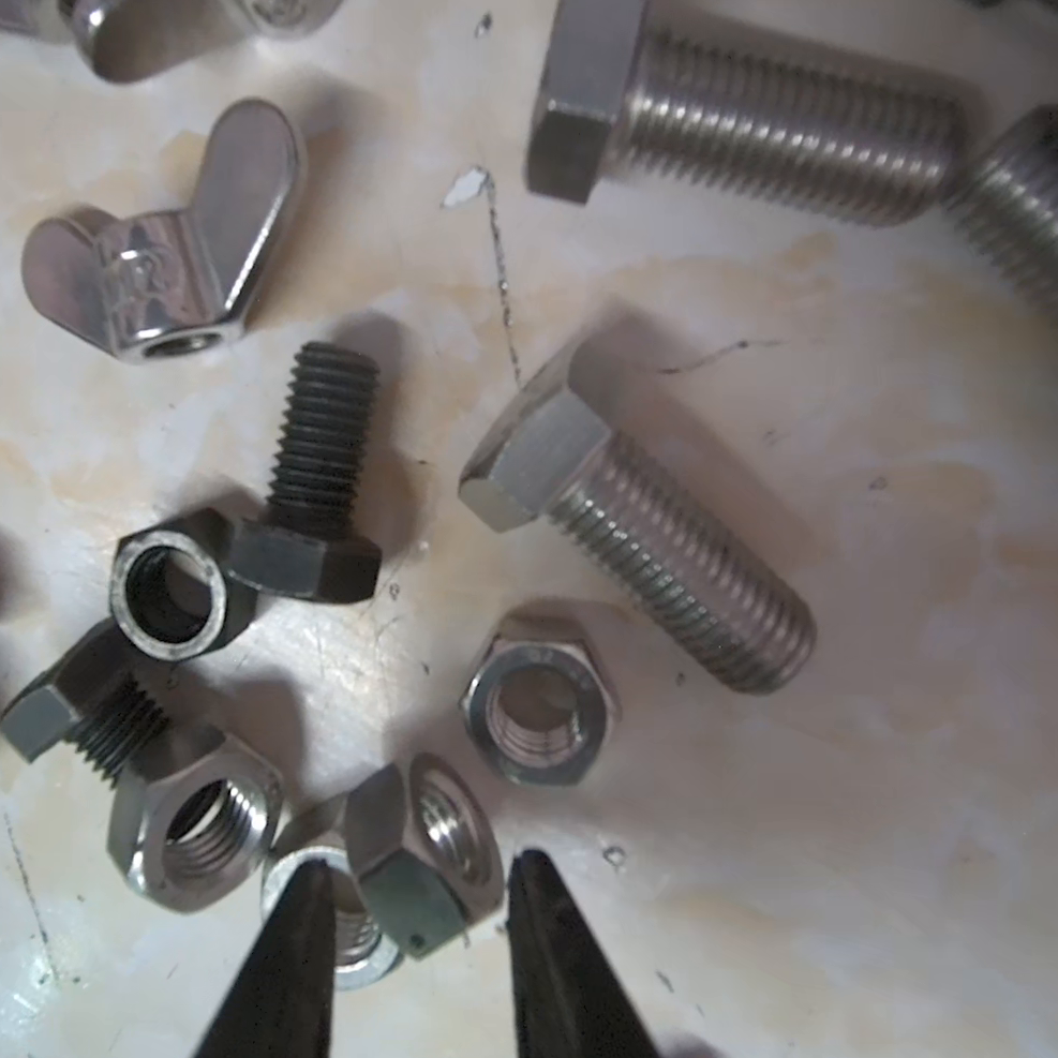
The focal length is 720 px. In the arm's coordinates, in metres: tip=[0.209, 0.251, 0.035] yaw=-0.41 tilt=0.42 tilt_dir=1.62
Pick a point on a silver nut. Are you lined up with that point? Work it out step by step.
Silver nut: pixel (416, 829)
Where the gripper would land: (440, 880)
Gap right in the image ≈ -0.005 m
Gap up in the image ≈ 0.006 m
Image right, in the arm's axes = (cos(yaw), sin(yaw)) = (cos(-0.41), sin(-0.41)) = (0.917, -0.399)
Image up, in the arm's axes = (-sin(yaw), cos(yaw)) = (0.399, 0.917)
Move = gap right · image right + gap up · image up = -0.005 · (0.917, -0.399) + 0.006 · (0.399, 0.917) = (-0.002, 0.007) m
New position = tip + move = (0.209, 0.251) + (-0.002, 0.007) = (0.207, 0.258) m
Length of the move = √((-0.002)² + 0.007²) = 0.007 m
Lined up (within 0.02 m)? 0.007 < 0.02, so yes
